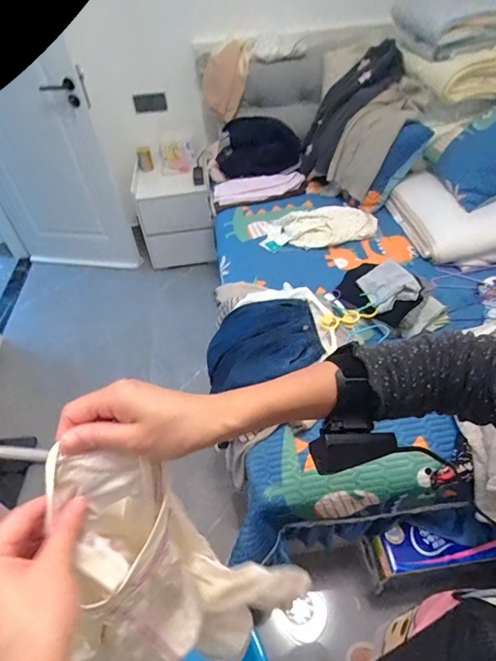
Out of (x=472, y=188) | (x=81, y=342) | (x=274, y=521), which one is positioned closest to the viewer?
(x=274, y=521)

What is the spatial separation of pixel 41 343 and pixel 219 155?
1.249m

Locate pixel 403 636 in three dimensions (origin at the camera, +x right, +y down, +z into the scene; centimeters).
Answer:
(22.4, 44.0, 57.1)

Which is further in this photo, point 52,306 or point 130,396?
point 52,306

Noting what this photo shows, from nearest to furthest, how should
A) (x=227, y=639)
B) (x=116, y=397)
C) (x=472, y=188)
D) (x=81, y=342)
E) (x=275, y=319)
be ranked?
1. (x=116, y=397)
2. (x=227, y=639)
3. (x=275, y=319)
4. (x=472, y=188)
5. (x=81, y=342)

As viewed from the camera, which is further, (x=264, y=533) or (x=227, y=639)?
(x=264, y=533)

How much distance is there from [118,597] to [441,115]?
1644 mm

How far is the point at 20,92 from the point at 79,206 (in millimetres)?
527

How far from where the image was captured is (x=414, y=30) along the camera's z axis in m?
1.366

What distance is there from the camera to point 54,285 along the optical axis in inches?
81.83

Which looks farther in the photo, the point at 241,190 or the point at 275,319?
the point at 241,190

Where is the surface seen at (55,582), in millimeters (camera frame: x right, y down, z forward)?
(-117, 153, 241)

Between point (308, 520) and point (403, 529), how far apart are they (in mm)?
278

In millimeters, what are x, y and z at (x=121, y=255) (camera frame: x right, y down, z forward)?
(-699, -413, 2187)

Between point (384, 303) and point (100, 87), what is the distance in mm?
1631

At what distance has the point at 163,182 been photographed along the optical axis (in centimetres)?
207.7

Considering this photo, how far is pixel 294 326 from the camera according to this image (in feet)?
3.731

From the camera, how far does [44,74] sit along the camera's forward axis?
156.9 centimetres

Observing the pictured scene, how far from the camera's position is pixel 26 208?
2.071m

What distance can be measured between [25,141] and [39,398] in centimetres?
117.6

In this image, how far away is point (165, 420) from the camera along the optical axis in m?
0.281

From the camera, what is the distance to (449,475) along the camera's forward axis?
0.881 meters

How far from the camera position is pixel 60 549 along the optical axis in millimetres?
258
